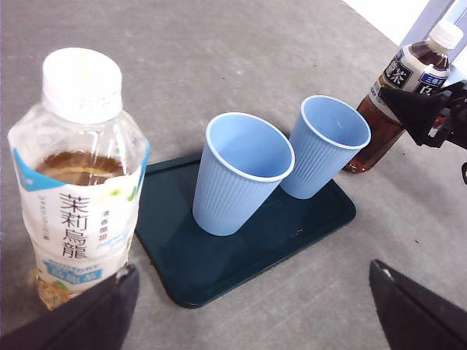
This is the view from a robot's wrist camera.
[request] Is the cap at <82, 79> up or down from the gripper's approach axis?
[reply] For pointing at the cap at <82, 79>, the required vertical shift in the gripper frame is up.
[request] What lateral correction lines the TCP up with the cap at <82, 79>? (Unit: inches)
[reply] 2.8 inches to the left, approximately.
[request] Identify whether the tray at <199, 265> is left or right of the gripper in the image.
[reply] Left, that's it.
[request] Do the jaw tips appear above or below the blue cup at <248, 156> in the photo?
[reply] In the photo, the jaw tips are below the blue cup at <248, 156>.
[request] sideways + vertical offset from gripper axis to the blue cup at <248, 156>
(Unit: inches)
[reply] It's 0.3 inches to the left and 1.0 inches down in the gripper's frame.
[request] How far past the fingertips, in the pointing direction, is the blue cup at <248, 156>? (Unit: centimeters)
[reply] Around 24.9 centimeters forward.
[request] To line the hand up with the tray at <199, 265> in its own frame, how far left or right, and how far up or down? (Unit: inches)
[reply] In the gripper's frame, pointing the fingers straight at the tray at <199, 265> calls for a shift of 2.1 inches to the left and 4.7 inches down.
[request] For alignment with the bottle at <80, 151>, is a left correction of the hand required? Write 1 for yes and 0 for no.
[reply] 1
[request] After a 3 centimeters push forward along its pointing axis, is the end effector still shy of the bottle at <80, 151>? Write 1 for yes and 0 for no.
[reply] 1
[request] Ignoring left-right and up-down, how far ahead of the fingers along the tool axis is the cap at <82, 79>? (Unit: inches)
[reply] Roughly 1.8 inches.
